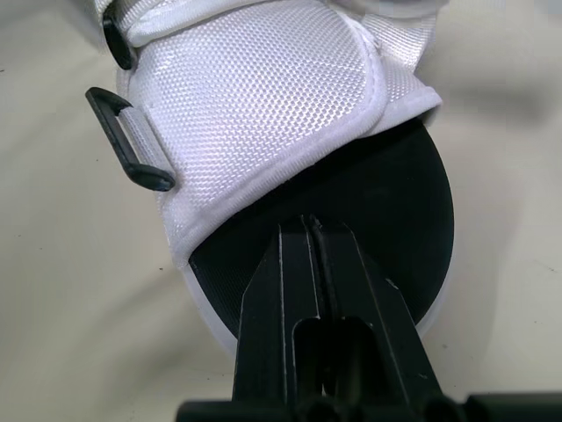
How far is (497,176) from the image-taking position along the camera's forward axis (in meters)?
0.126

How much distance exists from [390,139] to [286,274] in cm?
6.7

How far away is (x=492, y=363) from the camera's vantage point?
0.310 ft

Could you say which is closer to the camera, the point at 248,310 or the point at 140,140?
the point at 248,310

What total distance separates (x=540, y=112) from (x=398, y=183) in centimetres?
8.6

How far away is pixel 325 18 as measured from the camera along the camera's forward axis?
10.9 cm

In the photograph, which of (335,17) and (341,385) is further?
(335,17)

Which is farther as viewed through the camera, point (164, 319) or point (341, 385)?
point (164, 319)

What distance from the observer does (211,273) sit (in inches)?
3.99

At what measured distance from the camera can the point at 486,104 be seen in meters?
0.147

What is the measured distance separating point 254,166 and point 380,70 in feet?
0.160

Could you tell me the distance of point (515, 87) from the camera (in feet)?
0.496

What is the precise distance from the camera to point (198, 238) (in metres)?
0.097

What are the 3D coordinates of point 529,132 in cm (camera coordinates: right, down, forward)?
(9.9, -3.2, 13.6)

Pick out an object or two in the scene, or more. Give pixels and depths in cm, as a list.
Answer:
- black sole (385,220): 10.3 cm

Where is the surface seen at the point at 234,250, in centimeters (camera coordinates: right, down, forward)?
(-1.4, 1.1, 10.1)

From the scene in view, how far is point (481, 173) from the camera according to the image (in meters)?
0.127
